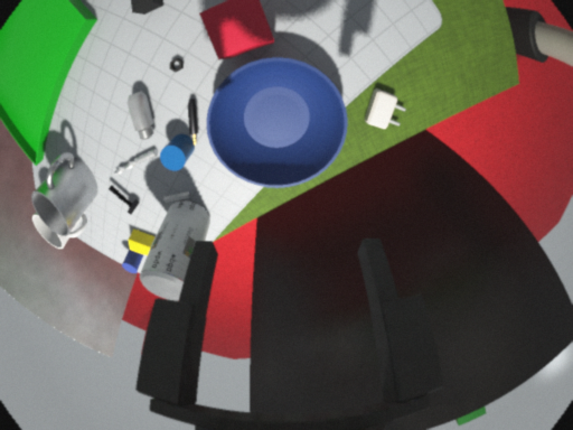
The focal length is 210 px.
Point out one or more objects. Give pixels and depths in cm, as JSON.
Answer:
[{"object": "block", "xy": [236, 27], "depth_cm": 10.9}, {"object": "nut", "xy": [172, 65], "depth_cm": 15.1}, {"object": "bowl", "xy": [276, 122], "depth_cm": 20.5}, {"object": "can", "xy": [174, 249], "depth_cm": 20.8}, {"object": "plug", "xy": [193, 119], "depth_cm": 18.9}, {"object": "cylinder", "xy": [177, 152], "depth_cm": 19.0}]

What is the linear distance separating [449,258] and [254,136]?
1.484 ft

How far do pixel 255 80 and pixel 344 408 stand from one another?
54.1 cm

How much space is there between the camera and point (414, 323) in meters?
0.071

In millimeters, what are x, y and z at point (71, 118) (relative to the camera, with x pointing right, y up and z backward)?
(-294, 132, -158)

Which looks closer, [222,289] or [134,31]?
[134,31]

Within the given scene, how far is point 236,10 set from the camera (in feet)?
0.326

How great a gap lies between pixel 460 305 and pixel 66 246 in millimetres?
944

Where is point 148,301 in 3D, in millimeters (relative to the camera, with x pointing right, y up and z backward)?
(-1757, -1103, -2140)

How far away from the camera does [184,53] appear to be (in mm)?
147

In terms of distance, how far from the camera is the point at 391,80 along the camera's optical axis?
6.87 inches

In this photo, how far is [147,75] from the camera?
155mm

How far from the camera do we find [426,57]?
0.493ft

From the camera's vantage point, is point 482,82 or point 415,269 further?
point 415,269

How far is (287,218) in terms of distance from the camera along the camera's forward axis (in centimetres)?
77.3

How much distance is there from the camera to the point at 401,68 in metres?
0.164

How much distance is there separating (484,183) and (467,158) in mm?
909

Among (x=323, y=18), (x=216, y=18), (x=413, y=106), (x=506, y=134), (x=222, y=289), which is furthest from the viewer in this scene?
(x=222, y=289)
